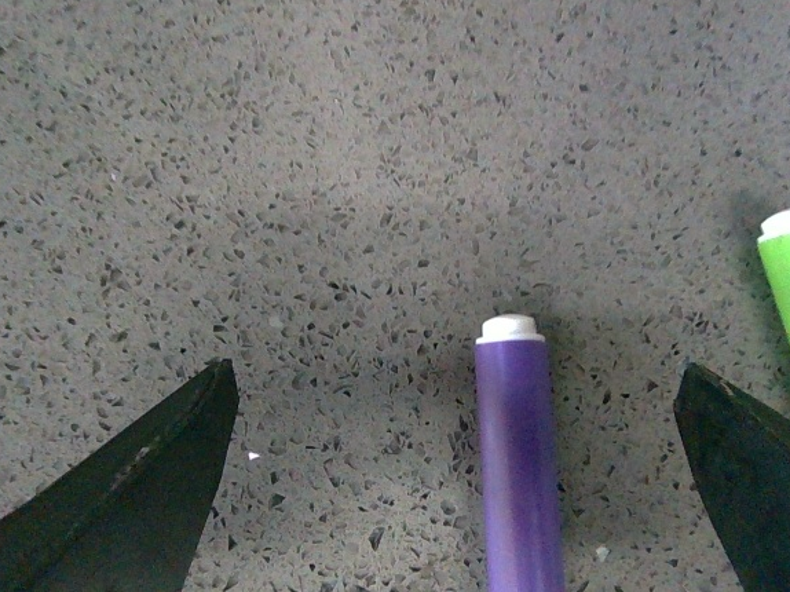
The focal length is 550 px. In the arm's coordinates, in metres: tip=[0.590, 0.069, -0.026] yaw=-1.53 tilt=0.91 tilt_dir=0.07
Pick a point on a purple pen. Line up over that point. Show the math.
Purple pen: pixel (515, 402)
Going straight down, the gripper lands at: (443, 407)
Error right in the image ≈ 0.014 m
Error up in the image ≈ -0.001 m
Image right, in the arm's axes = (cos(yaw), sin(yaw)) = (cos(-1.53), sin(-1.53)) = (0.041, -0.999)
Image up, in the arm's axes = (-sin(yaw), cos(yaw)) = (0.999, 0.041)
Move = error right * image right + error up * image up = 0.014 * (0.041, -0.999) + (-0.001) * (0.999, 0.041) = (0.000, -0.014) m
Goal = tip + move = (0.590, 0.069) + (0.000, -0.014) = (0.590, 0.055) m
Length of the move = sqrt(0.000^2 + (-0.014)^2) = 0.014 m
Lined up to begin with (within 0.02 m)? 0.014 < 0.02, so yes
